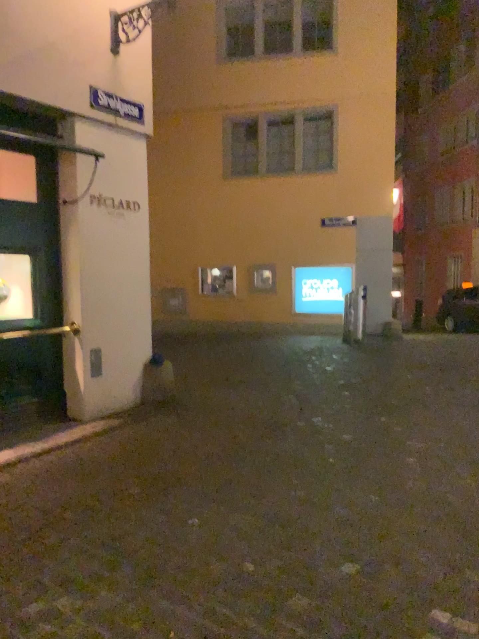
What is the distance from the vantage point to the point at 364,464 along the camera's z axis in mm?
4008

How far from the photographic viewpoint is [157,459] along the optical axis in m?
4.26

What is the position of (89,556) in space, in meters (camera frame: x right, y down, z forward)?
(-0.79, 1.30, 2.83)

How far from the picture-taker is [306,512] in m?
3.26

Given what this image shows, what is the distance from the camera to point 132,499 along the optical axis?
3523 mm

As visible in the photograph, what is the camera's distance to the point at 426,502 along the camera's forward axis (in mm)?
3326

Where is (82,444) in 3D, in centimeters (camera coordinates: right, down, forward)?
(-135, 114, 459)

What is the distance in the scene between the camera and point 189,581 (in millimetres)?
2551

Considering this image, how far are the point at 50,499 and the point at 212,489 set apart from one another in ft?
3.54

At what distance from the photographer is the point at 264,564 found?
2684 millimetres

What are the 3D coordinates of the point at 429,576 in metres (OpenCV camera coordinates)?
(0.91, 1.26, 2.54)

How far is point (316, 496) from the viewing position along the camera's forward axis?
3.46 m

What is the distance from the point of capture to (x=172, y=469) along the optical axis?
4.04 m

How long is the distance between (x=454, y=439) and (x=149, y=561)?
287cm
